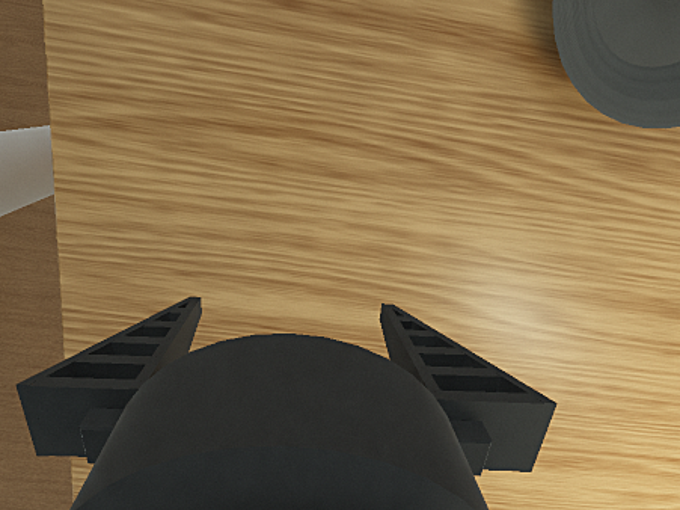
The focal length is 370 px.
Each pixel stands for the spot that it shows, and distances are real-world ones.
**Question:** How far do you reckon pixel (208, 46) is from pixel (517, 376)?
**Answer:** Just about 0.367m.

**Question:** How far do you reckon pixel (347, 145) is from pixel (504, 346)?
**Answer:** Just about 0.223m.

**Question:** How far do you reckon pixel (29, 243) is from pixel (326, 144)?
**Answer:** Just about 1.114m.

**Question:** Pixel (29, 243) vs pixel (326, 144), which is nearer the lens?
**Answer:** That's pixel (326, 144).

**Question:** In this picture, how far from the camera is pixel (208, 46)?
**Answer:** Estimated at 0.214m.

**Question:** in the picture how much farther away pixel (504, 346) is than pixel (347, 145)
**Answer:** 0.091m behind.

**Question:** Distance of pixel (517, 376) from the lens?
**Answer:** Depth: 0.360m.

**Question:** Looking at this photo, what's the depth of pixel (201, 89)?
**Answer:** Close to 0.224m.

